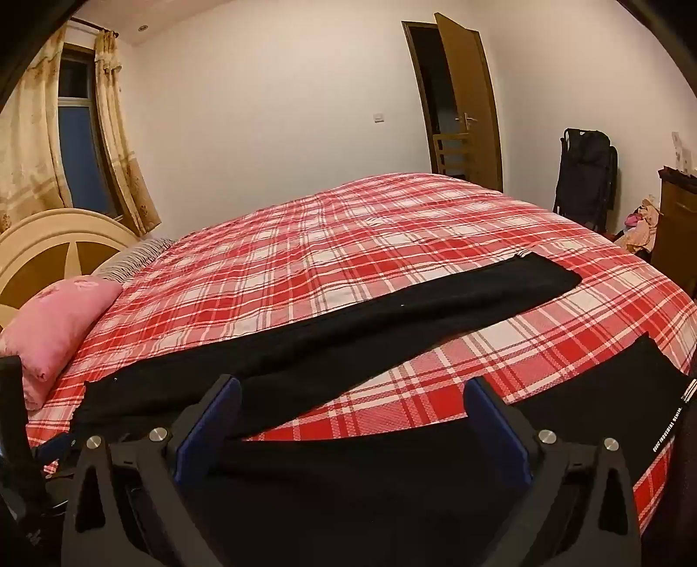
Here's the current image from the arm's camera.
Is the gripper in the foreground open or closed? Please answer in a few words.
The gripper is open.
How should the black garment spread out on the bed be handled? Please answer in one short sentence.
Grasp the fabric gently by an edge and lift it slowly to avoid bunching or snagging it.
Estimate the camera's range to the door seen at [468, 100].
1746 millimeters
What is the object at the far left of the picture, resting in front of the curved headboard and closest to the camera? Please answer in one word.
Pillow
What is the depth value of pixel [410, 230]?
608 millimeters
